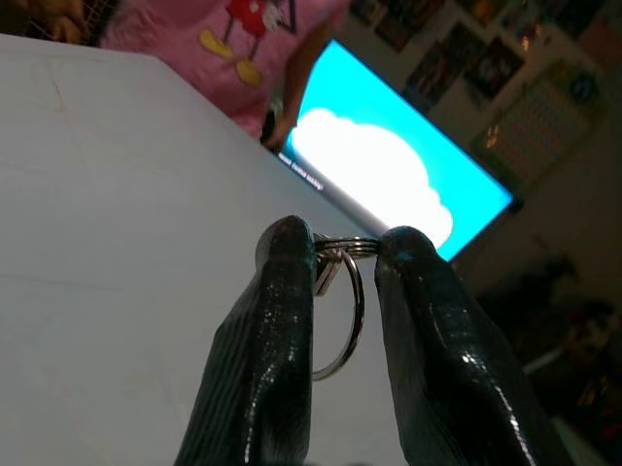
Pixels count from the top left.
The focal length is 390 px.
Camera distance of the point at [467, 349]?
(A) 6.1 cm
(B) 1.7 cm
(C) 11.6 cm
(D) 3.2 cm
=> A
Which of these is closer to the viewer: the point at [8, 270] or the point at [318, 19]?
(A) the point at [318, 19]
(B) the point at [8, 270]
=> B
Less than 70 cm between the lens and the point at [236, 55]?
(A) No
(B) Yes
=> A
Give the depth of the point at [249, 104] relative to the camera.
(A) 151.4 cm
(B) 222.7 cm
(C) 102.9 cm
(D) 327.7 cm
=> C
